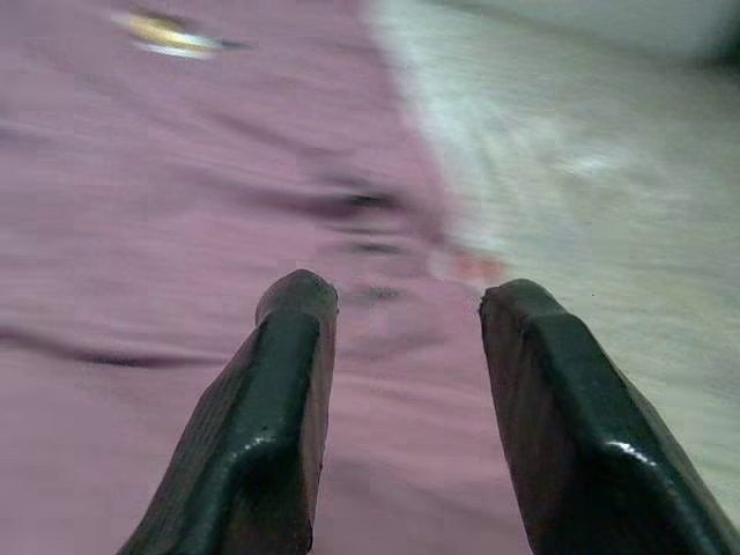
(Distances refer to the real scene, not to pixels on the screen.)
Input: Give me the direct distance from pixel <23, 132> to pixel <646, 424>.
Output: 14.1 in
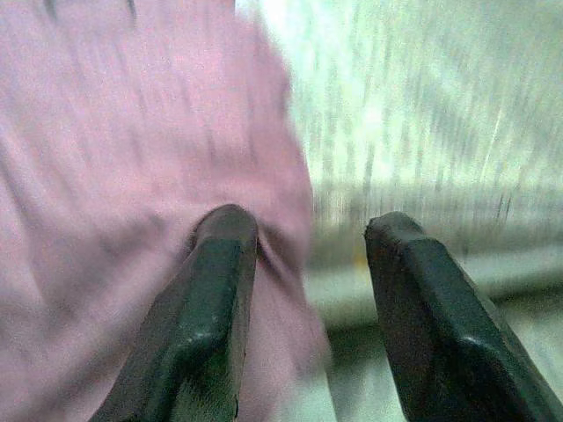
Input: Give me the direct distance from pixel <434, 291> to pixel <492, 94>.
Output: 16.0 in
